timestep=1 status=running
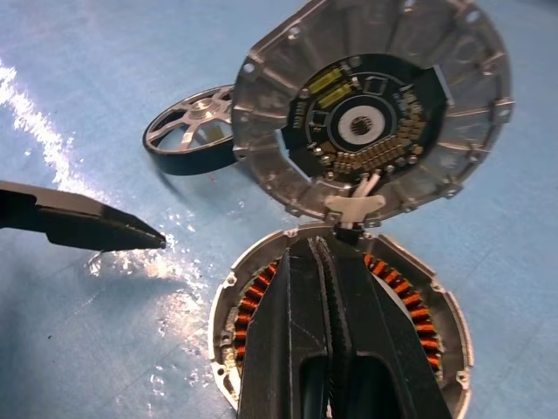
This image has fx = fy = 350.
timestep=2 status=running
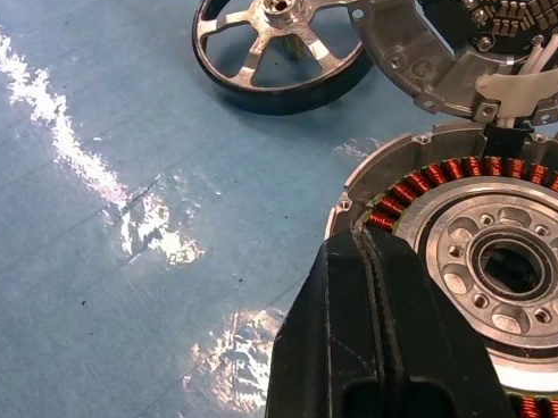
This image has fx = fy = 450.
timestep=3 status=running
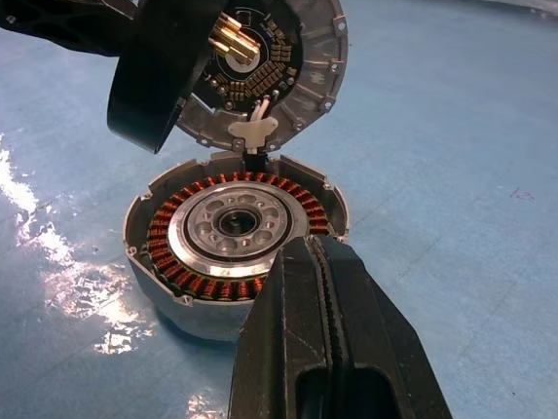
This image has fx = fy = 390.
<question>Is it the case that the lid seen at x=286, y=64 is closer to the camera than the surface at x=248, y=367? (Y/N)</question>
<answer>N</answer>
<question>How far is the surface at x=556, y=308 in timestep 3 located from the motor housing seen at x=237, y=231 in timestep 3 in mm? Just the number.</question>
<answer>150</answer>
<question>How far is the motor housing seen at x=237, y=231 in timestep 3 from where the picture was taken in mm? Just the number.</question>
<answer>180</answer>
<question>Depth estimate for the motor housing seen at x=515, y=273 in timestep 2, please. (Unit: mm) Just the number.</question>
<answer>124</answer>
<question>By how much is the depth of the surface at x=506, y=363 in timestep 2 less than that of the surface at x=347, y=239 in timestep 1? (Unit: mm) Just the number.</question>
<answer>58</answer>
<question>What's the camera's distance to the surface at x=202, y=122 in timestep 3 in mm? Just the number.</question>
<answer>195</answer>
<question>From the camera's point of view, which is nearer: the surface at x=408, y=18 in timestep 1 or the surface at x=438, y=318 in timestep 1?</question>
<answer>surface at x=408, y=18 in timestep 1</answer>
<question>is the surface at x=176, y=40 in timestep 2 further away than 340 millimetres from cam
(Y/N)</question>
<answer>N</answer>
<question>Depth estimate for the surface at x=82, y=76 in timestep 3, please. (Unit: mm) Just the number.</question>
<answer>356</answer>
